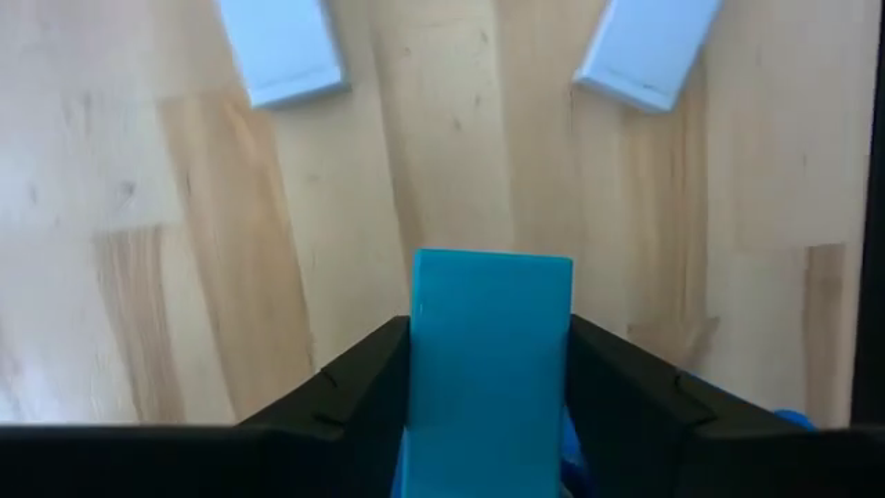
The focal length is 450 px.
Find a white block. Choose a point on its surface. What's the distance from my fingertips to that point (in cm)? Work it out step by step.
Where the fingertips would meet: pixel (487, 331), depth ≈ 11.0 cm
White block: pixel (281, 35), depth ≈ 15.3 cm
Ahead = object depth - fingertip depth = 15.3 - 11.0 = 4.3 cm
Right of the fingertips ≈ -6.7 cm
Down from the fingertips ≈ -9.4 cm
Straight-line distance = sqrt(ahead^2 + right^2 + down^2) = sqrt(4.3^2 + (-6.7)^2 + (-9.4)^2) = 12.3 cm
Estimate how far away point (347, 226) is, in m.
0.18
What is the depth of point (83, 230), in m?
0.18
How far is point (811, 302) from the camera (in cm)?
18.5
